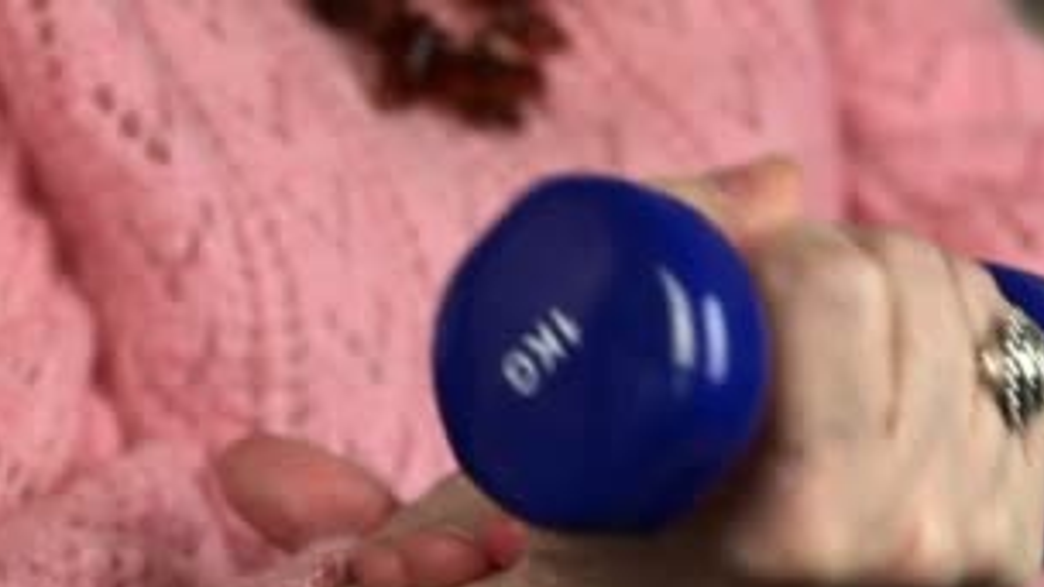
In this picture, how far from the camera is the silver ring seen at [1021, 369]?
approx. 995 mm
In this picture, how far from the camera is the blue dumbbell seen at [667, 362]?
approx. 938 mm
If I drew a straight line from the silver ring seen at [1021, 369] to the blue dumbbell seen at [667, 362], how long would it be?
approx. 98 mm
